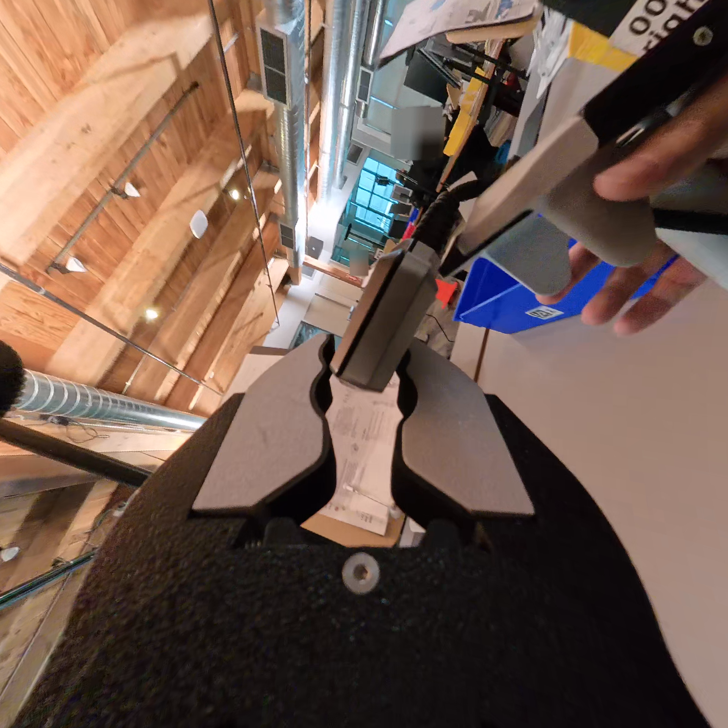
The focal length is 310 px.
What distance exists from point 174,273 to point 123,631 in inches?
192.58

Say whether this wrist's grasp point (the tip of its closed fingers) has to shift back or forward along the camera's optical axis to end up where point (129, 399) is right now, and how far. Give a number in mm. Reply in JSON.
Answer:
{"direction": "forward", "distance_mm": 2800}

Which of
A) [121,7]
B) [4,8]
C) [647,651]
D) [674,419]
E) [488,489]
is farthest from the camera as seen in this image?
[121,7]

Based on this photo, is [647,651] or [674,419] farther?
[674,419]

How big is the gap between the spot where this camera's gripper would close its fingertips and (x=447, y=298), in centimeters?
368.5

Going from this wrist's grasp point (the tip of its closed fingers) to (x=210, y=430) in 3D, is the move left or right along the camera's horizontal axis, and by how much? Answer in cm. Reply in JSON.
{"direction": "left", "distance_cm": 4.0}

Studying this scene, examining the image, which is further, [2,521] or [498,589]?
[2,521]

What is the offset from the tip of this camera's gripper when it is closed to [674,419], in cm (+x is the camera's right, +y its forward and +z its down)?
(24.8, 10.0, 5.5)

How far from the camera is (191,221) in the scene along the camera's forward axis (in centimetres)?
331.3

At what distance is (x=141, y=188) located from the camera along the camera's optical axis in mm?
3035

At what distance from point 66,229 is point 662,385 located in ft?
11.995

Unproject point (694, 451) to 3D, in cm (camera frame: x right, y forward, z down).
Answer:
(24.1, 22.3, 6.4)

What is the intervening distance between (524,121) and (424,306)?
4.295 feet

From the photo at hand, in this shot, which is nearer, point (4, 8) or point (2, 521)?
point (4, 8)

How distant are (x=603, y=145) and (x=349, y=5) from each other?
6513 mm

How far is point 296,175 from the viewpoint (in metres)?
4.579

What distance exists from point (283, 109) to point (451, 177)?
2.133m

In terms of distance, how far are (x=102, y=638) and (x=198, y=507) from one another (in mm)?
21

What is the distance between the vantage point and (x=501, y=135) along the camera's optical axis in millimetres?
3592

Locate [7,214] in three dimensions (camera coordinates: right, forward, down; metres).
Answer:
(-2.188, 1.872, -0.919)

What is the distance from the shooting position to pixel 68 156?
2.037 metres

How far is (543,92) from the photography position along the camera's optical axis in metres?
0.922

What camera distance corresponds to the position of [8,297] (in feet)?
7.479

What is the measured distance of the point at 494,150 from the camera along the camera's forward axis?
315.3cm

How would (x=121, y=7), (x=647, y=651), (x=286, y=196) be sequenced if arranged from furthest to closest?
1. (x=286, y=196)
2. (x=121, y=7)
3. (x=647, y=651)

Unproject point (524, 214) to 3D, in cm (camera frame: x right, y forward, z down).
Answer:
(6.6, 12.4, -6.1)

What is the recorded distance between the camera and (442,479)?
2.68 inches
